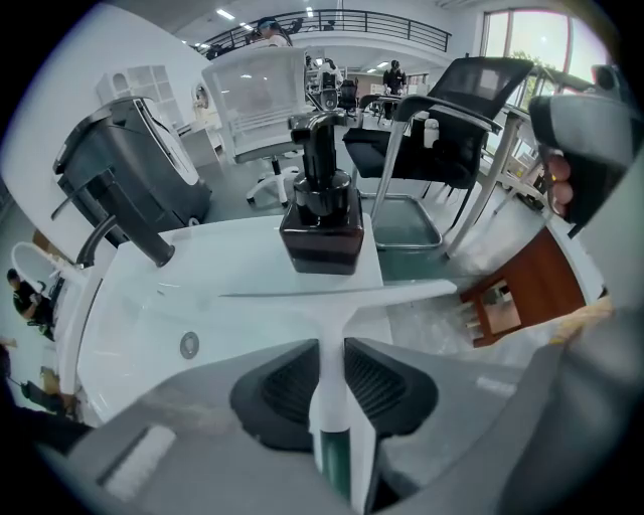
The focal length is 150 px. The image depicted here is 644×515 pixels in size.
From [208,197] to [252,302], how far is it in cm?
141.1

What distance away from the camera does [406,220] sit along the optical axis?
0.862 meters

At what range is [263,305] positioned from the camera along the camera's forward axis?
0.142 metres

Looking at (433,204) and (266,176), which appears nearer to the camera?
(433,204)

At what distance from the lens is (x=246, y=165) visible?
149.1 cm

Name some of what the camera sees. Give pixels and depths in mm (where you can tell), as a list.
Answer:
- sink (226, 265): 175 mm
- dark soap bottle (323, 230): 108 mm
- squeegee (333, 301)

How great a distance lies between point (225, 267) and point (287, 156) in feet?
5.593

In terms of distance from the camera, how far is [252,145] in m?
0.628

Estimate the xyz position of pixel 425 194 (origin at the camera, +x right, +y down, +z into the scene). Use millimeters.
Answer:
(742, -500, 968)

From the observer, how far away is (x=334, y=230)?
108 millimetres

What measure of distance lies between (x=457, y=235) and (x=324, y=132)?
862mm

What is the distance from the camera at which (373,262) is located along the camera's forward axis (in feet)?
0.556

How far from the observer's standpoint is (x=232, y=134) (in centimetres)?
57.2

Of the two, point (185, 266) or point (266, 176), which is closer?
point (185, 266)

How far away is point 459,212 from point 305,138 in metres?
1.128

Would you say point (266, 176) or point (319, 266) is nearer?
point (319, 266)

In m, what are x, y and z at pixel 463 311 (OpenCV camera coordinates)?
(0.932, 0.341, 0.796)

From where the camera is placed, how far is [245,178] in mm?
1288
